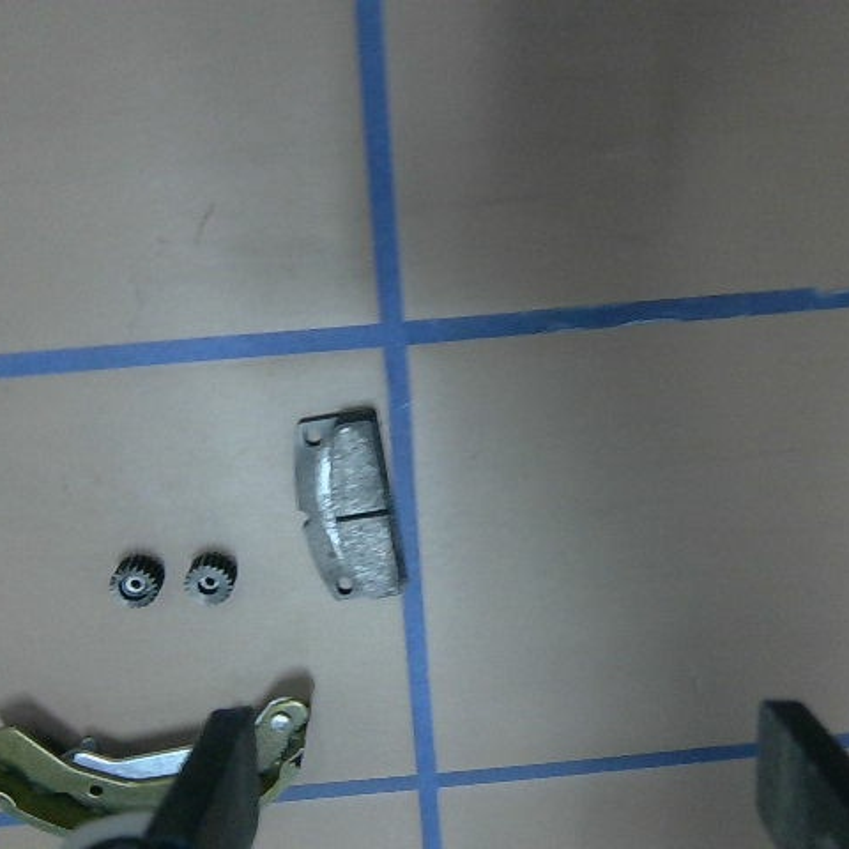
In which direction and by how much should the end effector translate sideways to align with the small black bearing gear seen at 137,582 (centimeters)?
15.1 cm to the left.
